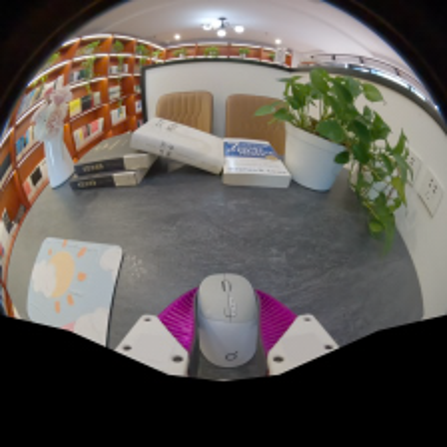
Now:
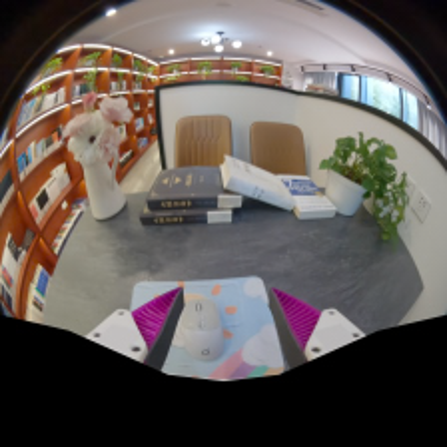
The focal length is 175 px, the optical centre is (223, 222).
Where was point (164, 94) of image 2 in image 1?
[149, 74]
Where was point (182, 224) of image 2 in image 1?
[96, 188]
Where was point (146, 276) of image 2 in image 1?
[52, 233]
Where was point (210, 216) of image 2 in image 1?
[116, 178]
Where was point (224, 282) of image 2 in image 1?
[90, 246]
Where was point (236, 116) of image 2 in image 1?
[221, 93]
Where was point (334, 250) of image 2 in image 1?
[263, 232]
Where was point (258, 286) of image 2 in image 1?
[115, 258]
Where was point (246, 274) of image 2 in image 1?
[113, 241]
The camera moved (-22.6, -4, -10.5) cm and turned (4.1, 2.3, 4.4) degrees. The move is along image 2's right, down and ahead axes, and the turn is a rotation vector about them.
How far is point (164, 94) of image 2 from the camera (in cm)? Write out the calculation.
Match in image 1: (149, 74)
Lens distortion: too large to triangulate
Estimated depth ≈ 100.8 cm
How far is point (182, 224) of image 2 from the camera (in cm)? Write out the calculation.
Match in image 1: (96, 188)
Lens distortion: too large to triangulate
Estimated depth ≈ 43.4 cm
